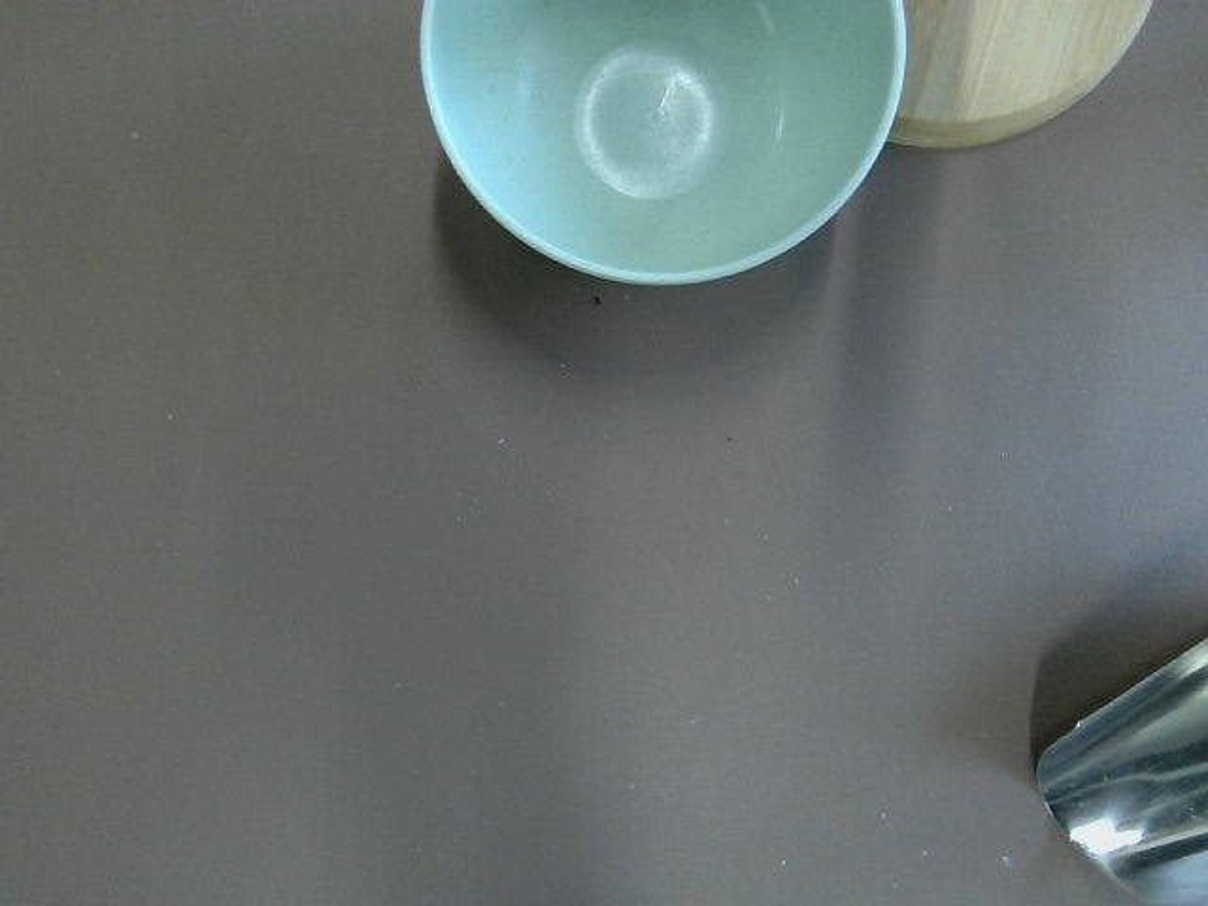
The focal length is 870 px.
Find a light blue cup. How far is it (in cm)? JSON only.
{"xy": [652, 140], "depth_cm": 29.3}
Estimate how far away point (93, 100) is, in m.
0.302
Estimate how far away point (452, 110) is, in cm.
24.8
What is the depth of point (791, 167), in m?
0.276
